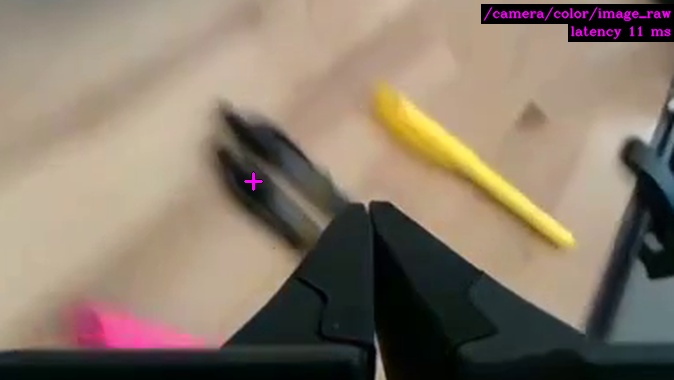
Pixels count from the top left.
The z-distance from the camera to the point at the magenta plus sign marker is 22.7 cm.
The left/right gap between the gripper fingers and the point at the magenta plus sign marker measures 3.2 cm left.
